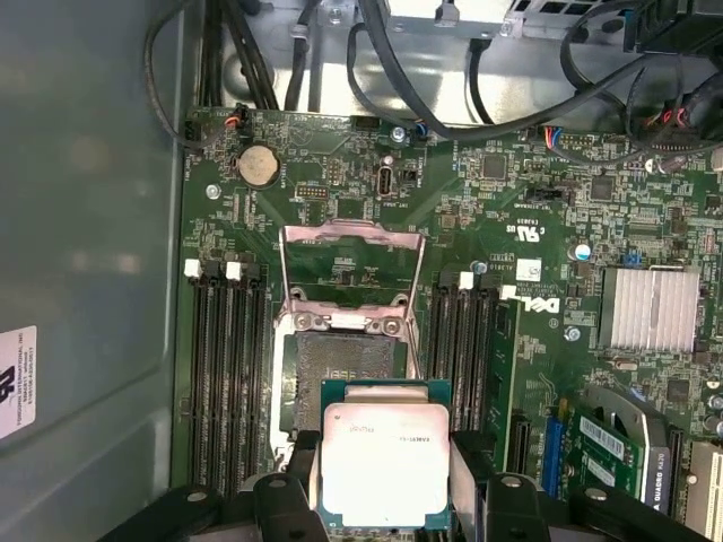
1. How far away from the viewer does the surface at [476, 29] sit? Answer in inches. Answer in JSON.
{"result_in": 6.2}
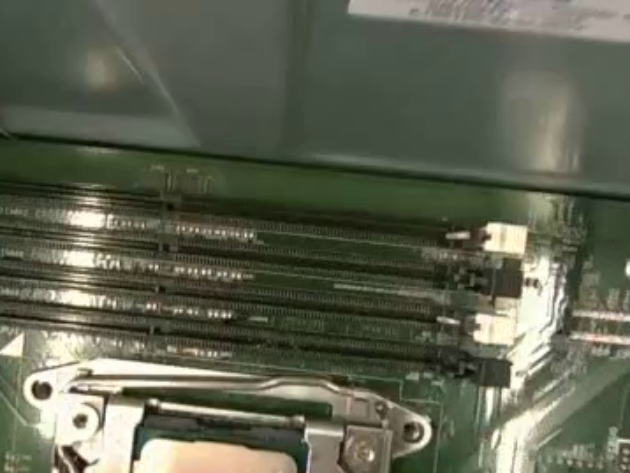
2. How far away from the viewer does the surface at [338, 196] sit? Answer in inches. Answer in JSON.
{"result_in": 6.9}
